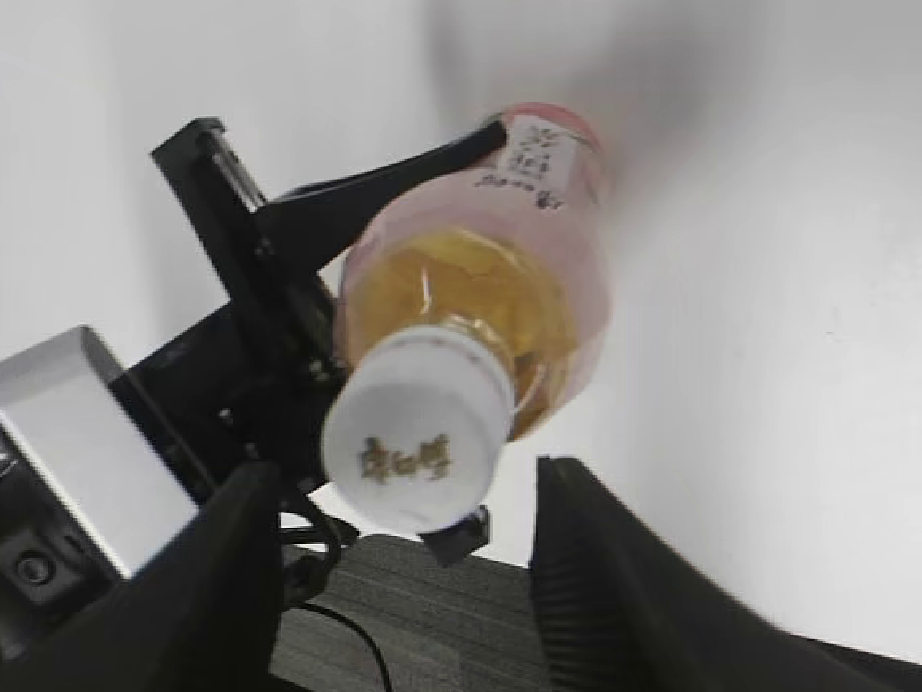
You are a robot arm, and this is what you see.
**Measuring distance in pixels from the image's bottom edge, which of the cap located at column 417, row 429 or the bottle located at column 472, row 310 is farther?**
The bottle

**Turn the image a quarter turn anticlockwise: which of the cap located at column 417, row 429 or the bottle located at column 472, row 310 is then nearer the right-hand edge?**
The cap

